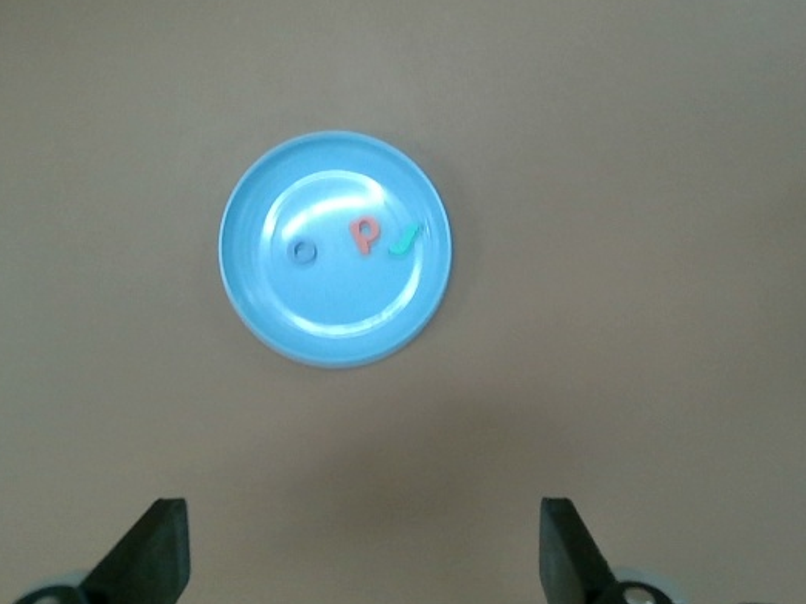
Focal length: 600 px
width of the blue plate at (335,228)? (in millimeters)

From the image, the width of the blue plate at (335,228) is estimated at 198 mm.

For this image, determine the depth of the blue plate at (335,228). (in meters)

Seen from the camera, the blue plate at (335,228) lies at a depth of 0.529 m.

